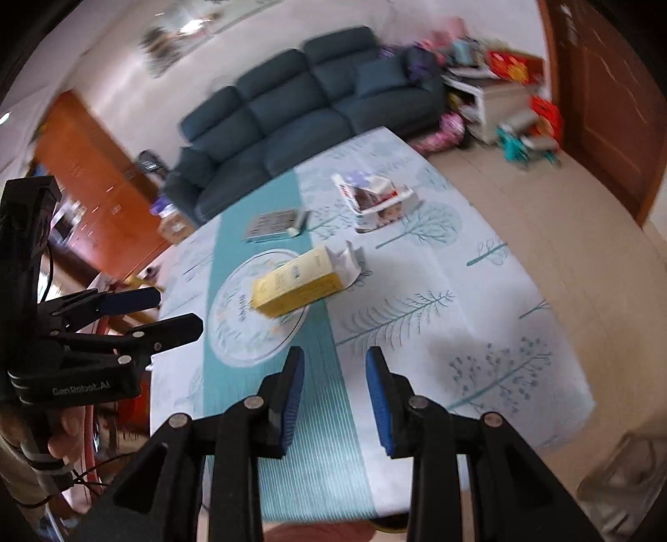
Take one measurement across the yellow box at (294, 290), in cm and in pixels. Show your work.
True size ≈ 5.7 cm
Edge pixels: (283, 265), (302, 306)
Size in the image = √((302 - 283)² + (306 - 265)²) = 45 px
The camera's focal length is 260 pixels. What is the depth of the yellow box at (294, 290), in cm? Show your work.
Depth = focal length · true size / size in the image = 260 · 5.7 / 45 = 32.9 cm
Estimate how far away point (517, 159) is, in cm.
107.1
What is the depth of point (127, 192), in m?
1.66
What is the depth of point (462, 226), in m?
0.30
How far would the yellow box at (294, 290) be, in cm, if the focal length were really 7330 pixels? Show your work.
Depth = focal length · true size / size in the image = 7330 · 5.7 / 45 = 928.5 cm
